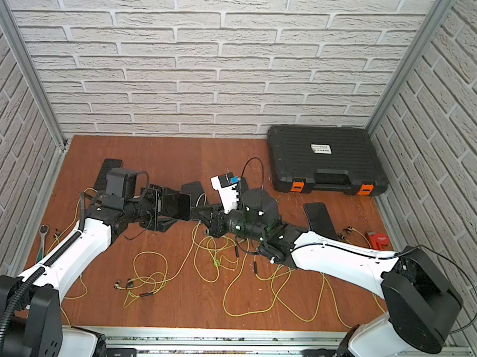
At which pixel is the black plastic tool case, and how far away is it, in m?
(305, 159), 1.101 m
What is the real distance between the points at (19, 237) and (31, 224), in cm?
6.6
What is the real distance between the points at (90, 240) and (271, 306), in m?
0.542
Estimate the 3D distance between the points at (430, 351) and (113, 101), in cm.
106.3
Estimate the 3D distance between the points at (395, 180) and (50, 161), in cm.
124.0
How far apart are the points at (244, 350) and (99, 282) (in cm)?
42.5
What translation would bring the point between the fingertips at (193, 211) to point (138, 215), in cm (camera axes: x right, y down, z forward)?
-12.5, -0.3, -8.4
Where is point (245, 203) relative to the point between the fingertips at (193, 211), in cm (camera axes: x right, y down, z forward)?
10.9, -3.7, -15.7
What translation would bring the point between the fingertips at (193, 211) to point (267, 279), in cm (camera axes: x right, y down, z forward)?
20.8, 20.2, 8.7
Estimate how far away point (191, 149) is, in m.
1.226
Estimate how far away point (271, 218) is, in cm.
64.4
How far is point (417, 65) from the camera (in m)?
0.973
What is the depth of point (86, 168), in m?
1.151
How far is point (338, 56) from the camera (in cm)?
99.9
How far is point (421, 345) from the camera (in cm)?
46.0
